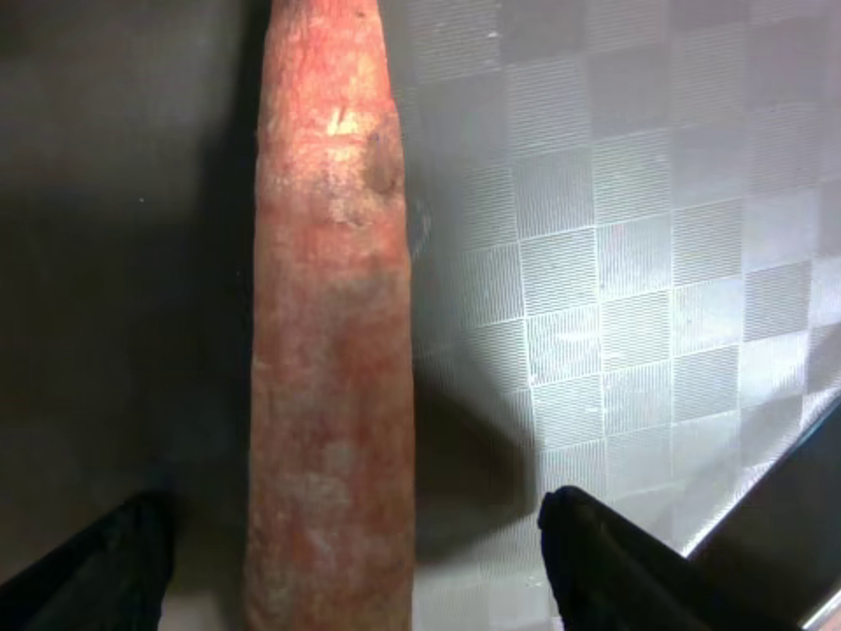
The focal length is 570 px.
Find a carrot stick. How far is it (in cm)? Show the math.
Pixel: (332, 509)
Opposite edges: (254, 315), (409, 315)
Size in the image = 409 - 254 = 155 px
Actual size ≈ 2.0 cm
Distance from the camera = focal length * actual size / size in the image = 570 * 2.0 / 155 = 7.4 cm
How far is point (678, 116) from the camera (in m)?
0.083
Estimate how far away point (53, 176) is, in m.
0.079
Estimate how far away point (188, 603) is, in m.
0.101
